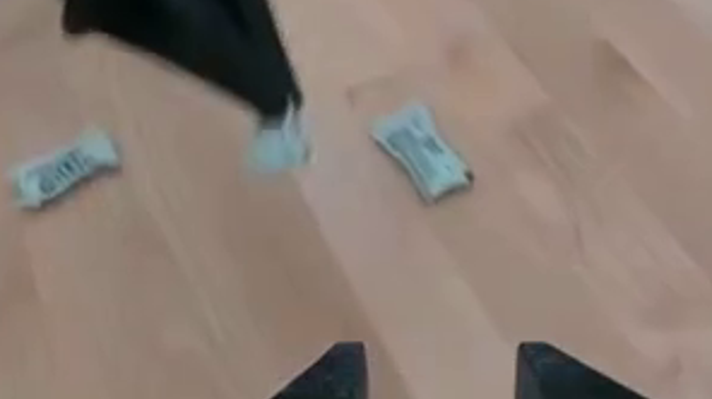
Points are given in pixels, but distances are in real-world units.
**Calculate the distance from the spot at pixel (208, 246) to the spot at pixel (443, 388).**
About 13.8 cm

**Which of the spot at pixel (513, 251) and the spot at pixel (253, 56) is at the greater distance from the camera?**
The spot at pixel (513, 251)

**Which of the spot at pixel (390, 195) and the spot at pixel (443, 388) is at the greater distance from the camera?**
The spot at pixel (390, 195)

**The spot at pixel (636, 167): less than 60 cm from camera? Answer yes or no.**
Yes

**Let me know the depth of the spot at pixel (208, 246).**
About 38.8 cm

